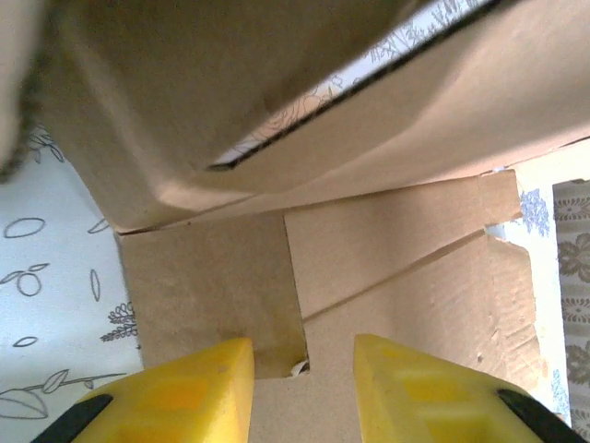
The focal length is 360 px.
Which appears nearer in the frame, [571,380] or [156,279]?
[156,279]

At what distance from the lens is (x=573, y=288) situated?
1.591 ft

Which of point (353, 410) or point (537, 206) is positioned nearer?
point (353, 410)

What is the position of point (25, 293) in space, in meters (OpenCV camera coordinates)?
(-0.066, 0.017, 0.086)

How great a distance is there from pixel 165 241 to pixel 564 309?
1.852 feet

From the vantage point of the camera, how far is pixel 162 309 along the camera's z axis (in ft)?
0.36

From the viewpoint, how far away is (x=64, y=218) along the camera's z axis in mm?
94

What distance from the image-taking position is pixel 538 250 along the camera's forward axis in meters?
0.41

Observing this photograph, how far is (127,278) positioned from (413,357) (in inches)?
3.12

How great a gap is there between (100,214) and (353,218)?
0.11 meters

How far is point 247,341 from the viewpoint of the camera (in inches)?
3.41

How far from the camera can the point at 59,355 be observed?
90 millimetres

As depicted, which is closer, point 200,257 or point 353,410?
point 200,257

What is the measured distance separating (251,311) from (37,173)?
3.10 inches

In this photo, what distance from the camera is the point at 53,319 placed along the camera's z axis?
90mm

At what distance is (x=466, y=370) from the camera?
70 millimetres

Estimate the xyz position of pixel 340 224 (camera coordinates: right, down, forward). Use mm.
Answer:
(20, 1, 170)
